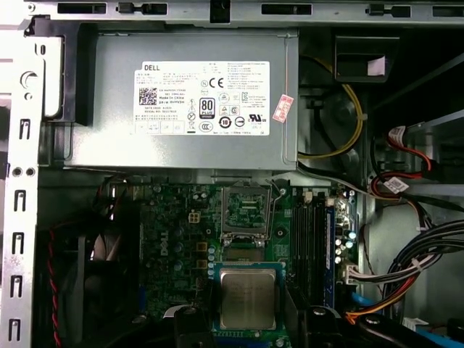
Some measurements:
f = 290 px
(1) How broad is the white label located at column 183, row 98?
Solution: 4.2 centimetres
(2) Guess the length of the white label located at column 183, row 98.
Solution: 7.7 centimetres
